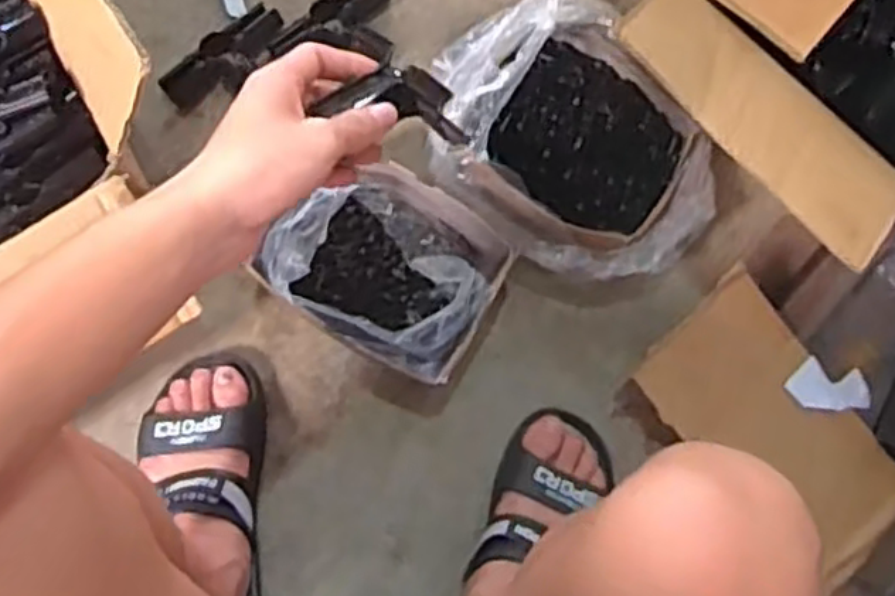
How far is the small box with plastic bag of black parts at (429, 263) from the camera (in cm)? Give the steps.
Edges: (274, 225), (470, 344)
Physical span ≈ 20.8 cm
Span in pixels = √((470 - 274)² + (344 - 225)²) = 229 px
Focal length ≈ 930 px
Distance from the camera = focal length × physical span / span in pixels = 930 × 20.8 / 229 = 84.5 cm
